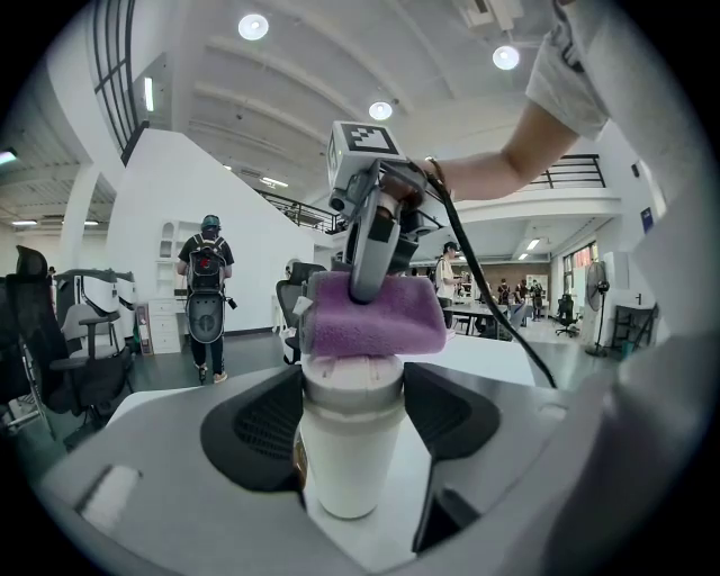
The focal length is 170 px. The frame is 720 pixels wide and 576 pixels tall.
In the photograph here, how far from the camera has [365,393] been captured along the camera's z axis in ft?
0.26

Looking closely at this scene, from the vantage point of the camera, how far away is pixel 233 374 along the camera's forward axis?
1.53 meters

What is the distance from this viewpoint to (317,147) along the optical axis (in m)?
5.40

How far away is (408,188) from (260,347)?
9.885 ft

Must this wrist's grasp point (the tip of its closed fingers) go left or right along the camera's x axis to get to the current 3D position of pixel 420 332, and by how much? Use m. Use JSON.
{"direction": "right", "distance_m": 0.051}

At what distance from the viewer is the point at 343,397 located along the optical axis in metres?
0.08

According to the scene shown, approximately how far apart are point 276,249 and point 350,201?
356.7cm

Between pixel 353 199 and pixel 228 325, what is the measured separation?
3.46 metres

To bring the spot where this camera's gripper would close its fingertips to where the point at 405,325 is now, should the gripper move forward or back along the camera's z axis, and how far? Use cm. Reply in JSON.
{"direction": "forward", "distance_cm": 3.9}

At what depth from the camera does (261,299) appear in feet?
10.26

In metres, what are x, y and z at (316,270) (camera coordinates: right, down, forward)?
(-0.320, -0.120, 1.359)

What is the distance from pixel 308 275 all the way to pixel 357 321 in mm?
1227

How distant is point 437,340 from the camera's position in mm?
145

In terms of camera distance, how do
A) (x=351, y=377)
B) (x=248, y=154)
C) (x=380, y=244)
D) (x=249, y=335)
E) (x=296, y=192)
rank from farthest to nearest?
(x=296, y=192) → (x=248, y=154) → (x=249, y=335) → (x=380, y=244) → (x=351, y=377)

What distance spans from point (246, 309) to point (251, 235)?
1.41 meters

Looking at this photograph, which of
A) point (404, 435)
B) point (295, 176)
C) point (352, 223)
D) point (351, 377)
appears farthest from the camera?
point (295, 176)

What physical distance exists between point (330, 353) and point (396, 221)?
13.3cm

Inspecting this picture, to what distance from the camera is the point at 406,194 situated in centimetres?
15.7

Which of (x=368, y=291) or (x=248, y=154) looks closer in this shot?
(x=368, y=291)

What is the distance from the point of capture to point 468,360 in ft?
1.67

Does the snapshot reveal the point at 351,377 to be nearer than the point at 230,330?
Yes

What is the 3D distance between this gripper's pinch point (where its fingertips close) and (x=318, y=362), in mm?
42

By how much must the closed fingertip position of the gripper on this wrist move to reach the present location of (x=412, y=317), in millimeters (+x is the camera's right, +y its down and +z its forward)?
(45, -23, 43)

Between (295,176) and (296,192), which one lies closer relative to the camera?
(295,176)

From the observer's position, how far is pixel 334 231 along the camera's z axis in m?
6.58

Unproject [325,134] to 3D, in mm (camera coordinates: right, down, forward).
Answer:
(-1083, -5422, 4854)

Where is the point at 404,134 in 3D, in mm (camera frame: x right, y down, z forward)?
(1548, -4823, 4248)
